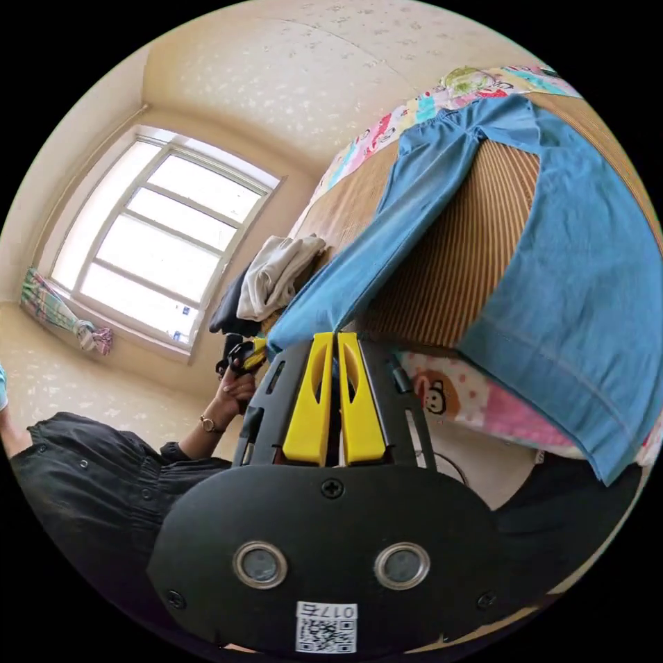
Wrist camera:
depth from camera for pixel x=225, y=235
Report lengths in feet. No need to be exact. Write numbers in words.
five feet
Estimate the distance from the camera to pixel x=164, y=264. Report lengths in feet. No need to be exact. Write numbers in words.
four feet
Estimate the true distance between pixel x=348, y=508 and pixel x=196, y=335. Report lengths in feet. No need to be exact. Write numbers in words.
five feet
Say which is more distant from the camera: pixel x=348, y=508 or pixel x=207, y=359.
pixel x=207, y=359
Of pixel x=280, y=446 and pixel x=212, y=235, which one is farther from the camera?
pixel x=212, y=235
Estimate the distance from the camera to pixel x=196, y=335. Report lengths in feet. No need to be exact. Write numbers in words.
four feet
